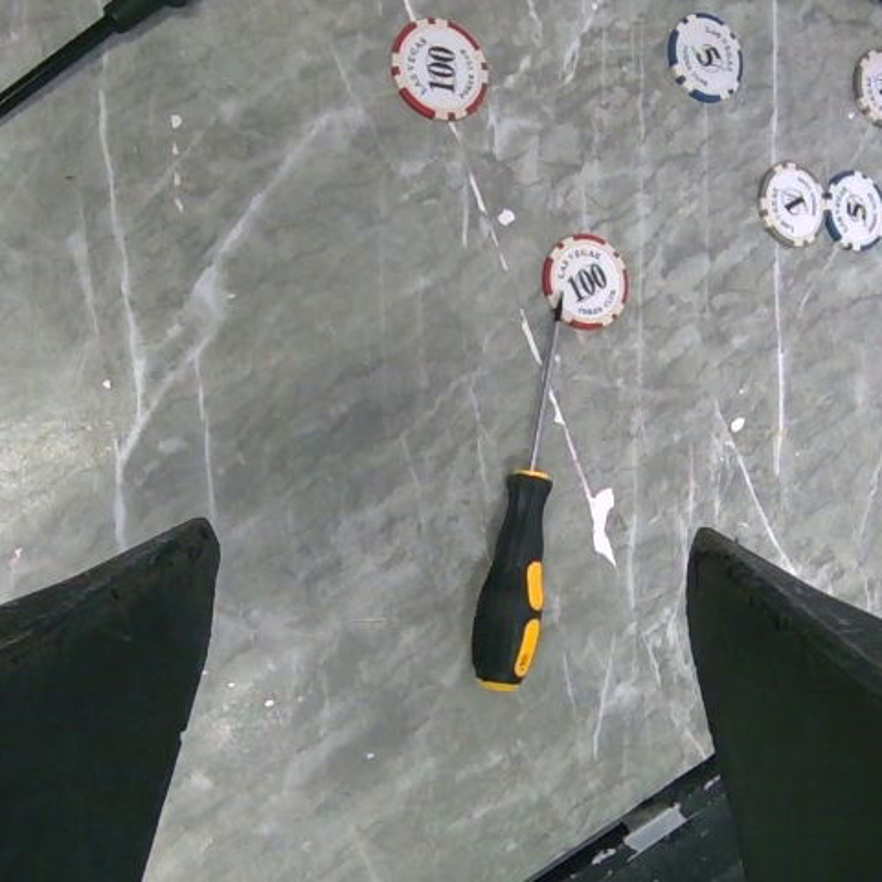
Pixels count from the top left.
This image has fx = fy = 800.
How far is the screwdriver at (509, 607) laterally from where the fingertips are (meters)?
Lining my fingers up with the screwdriver at (509, 607) takes a sideways move of 0.016 meters to the right.

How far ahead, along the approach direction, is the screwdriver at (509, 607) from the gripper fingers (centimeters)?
The remaining forward travel before the fingers are even with the screwdriver at (509, 607) is 6.1 centimeters.

